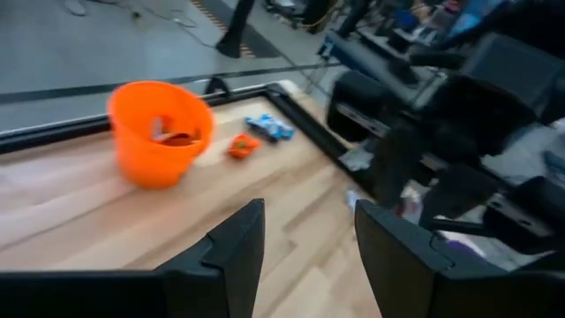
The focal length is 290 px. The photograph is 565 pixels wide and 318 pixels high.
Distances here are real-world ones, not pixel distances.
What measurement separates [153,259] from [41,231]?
0.134m

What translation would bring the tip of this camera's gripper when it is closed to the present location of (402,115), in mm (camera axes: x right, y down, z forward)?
(78, -54, 106)

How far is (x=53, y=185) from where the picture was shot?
38.9cm

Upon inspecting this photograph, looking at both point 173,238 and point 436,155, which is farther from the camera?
point 173,238

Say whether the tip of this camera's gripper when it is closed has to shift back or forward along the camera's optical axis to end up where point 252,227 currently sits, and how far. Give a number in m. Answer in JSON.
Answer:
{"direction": "back", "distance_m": 0.028}

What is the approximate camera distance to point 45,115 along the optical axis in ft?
4.715

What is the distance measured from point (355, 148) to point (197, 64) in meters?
2.006

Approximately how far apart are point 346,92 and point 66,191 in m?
0.400

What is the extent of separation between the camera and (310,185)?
63.2cm

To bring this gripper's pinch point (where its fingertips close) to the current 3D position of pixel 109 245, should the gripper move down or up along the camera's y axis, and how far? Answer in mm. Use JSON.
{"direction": "down", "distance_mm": 90}

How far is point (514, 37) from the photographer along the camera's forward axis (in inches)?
7.62

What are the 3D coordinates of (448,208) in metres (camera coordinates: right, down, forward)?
(0.109, 0.032, 0.191)

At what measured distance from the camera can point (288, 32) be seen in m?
3.903

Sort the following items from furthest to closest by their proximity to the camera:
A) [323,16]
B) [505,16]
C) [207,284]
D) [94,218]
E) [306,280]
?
[323,16] → [306,280] → [94,218] → [505,16] → [207,284]

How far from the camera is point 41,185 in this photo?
0.382 meters

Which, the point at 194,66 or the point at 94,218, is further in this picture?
the point at 194,66

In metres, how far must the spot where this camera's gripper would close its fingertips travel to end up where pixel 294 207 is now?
0.462

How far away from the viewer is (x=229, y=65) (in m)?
2.597

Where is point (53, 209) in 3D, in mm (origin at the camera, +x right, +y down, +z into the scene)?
(-302, 63, 368)

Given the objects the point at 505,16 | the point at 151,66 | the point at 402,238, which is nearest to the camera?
the point at 402,238

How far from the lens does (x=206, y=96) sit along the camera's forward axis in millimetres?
663

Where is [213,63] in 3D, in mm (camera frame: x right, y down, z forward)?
(-631, -864, 2504)

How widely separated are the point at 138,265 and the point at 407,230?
0.385 metres

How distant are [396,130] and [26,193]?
45.1 centimetres

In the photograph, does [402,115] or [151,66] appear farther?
[151,66]

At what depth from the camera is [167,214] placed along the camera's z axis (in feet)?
1.429

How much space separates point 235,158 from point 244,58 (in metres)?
2.474
